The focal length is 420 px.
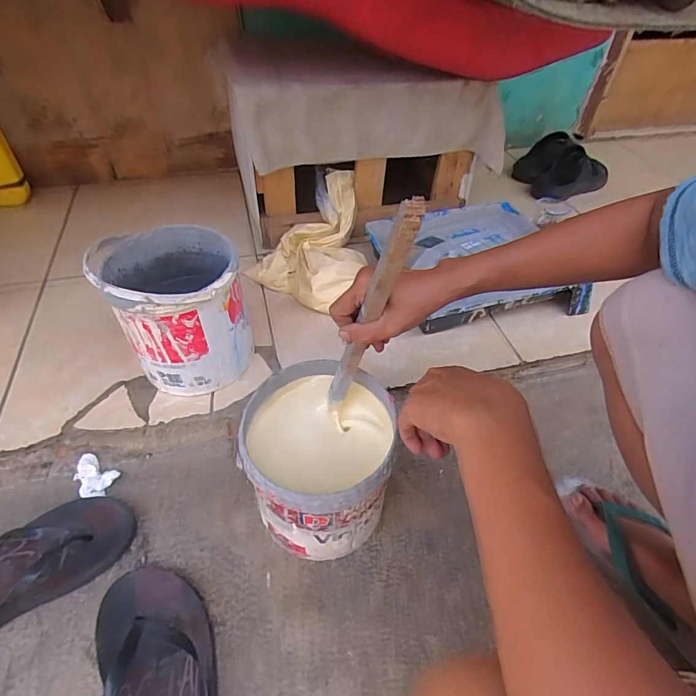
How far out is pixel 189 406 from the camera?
620 millimetres

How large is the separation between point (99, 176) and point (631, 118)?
5.954ft

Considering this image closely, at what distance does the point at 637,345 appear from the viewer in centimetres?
34.5

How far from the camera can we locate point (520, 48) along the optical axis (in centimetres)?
72.1

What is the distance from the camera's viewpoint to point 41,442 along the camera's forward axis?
0.58 meters

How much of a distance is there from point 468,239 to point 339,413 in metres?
0.54

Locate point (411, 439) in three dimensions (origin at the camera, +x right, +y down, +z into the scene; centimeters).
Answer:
(5.3, 7.5, 35.0)

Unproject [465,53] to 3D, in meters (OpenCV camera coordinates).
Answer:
(0.191, -0.478, 0.688)

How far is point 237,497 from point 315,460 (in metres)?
0.16

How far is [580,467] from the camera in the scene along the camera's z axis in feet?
2.14

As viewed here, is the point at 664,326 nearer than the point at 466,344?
Yes

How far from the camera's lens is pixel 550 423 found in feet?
2.34

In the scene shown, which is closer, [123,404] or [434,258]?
[123,404]

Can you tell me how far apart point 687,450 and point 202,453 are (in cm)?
57.6

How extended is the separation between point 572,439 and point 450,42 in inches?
25.79

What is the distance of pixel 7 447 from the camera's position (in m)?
0.57

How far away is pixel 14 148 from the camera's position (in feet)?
2.95

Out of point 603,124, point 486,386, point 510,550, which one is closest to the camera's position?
point 510,550

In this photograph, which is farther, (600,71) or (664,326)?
(600,71)

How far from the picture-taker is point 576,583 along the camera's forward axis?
18.7 centimetres

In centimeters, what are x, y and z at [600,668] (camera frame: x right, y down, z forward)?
(10.0, 12.6, 16.7)

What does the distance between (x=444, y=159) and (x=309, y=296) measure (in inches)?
16.34

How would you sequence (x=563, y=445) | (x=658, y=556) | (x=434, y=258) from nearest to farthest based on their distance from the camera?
(x=658, y=556) → (x=563, y=445) → (x=434, y=258)
